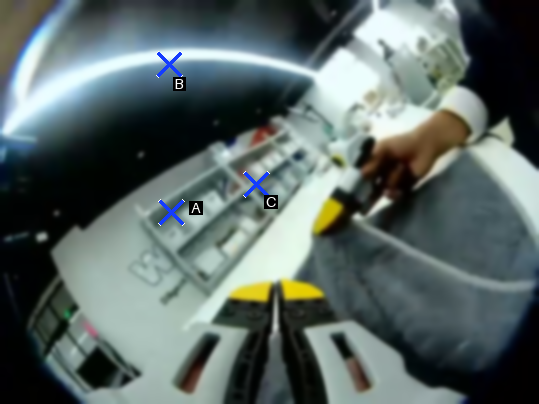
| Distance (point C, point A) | 1.89 m |
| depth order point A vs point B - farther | Point A |
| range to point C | 3.76 m |
